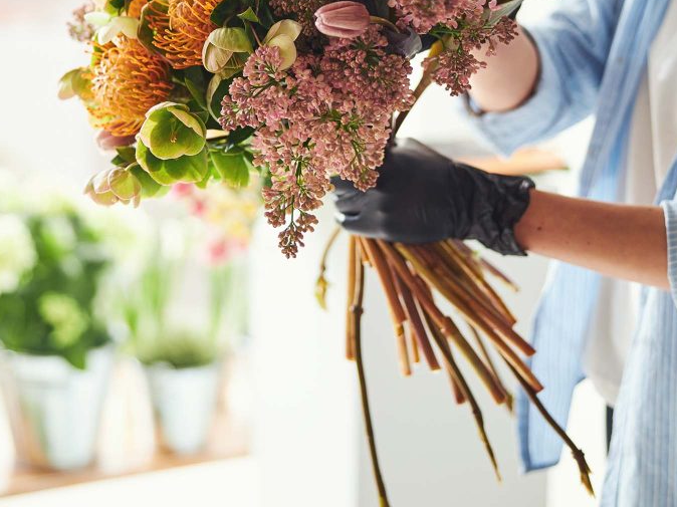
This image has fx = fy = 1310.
Operator: How far apart are the black latex glove located at (435,201) and the bouquet of flowers located at (300,11) in real space, point to point?
Robot: Looks like 0.25 metres.
Operator: How far apart are the small potted plant located at (38,306) and the metal flower pot located at (54,407) in real space, point to point?
Robot: Looks like 0.14 metres.
Operator: How far apart are the spot at (156,253) and the spot at (285,40) in real space, point to point?
Robot: Looks like 1.14 metres.
Operator: How far apart are the spot at (157,254) and the spot at (199,47) in real space, point to point?
Robot: Looks like 1.10 metres.
